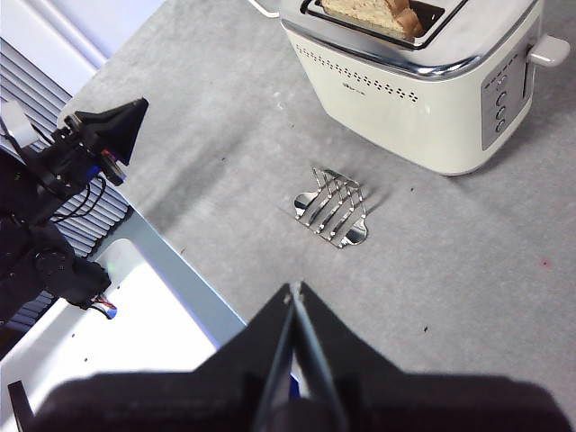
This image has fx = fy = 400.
Move the end effector until it points at the toaster — how far in each direction, sideways and vertical, in cm? Digits only. Positive means right and down.
12.3, -3.8

What's the left-right, up-down, front-back correction to get the jaws on the grey lever knob seen at (551, 51), in cm? Digits only. Positive means right and down and forward.
21.8, -7.6, 26.9

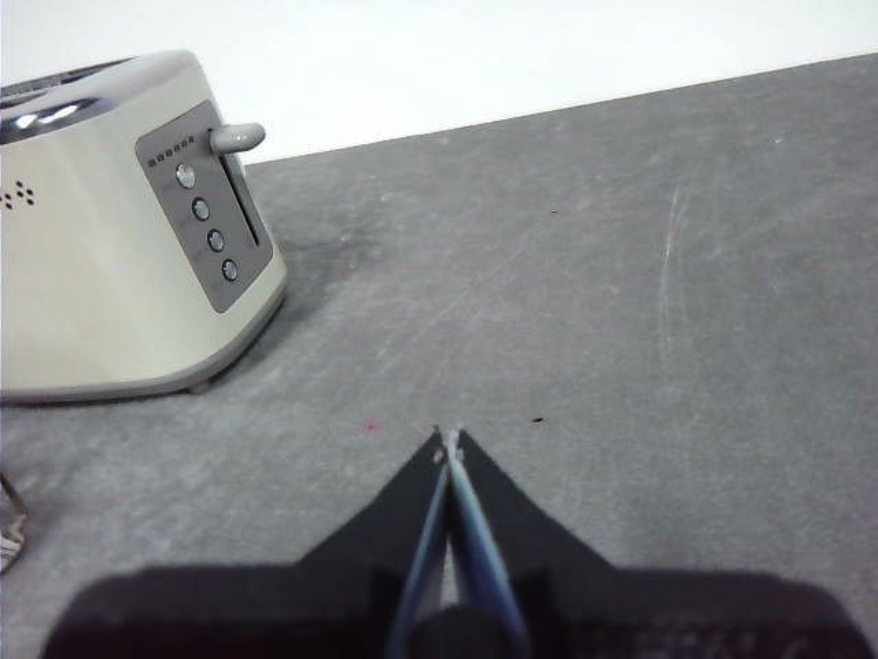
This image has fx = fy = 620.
Move the end effector until it points at the grey lever knob — how far in each direction, sideways and vertical, in cm? Digits only. Count right and down as positive.
-12.7, -4.3

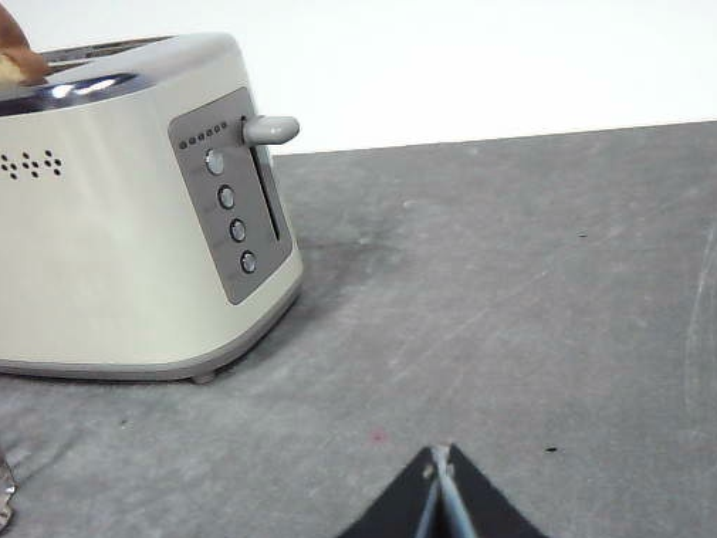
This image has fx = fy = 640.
Move the end effector until it points at the bread — how far in each direction, sideways and vertical, in cm? Digits only. Count right and down as positive.
-22.1, -8.5

